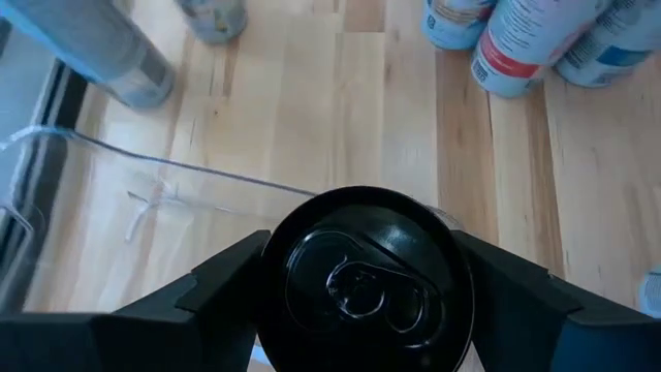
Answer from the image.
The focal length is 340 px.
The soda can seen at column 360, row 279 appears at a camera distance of 8.6 cm.
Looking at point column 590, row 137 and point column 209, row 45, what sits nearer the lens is point column 590, row 137.
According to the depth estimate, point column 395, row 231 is 9.1 cm from the camera.
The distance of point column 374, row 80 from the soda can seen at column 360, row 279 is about 23.5 cm.
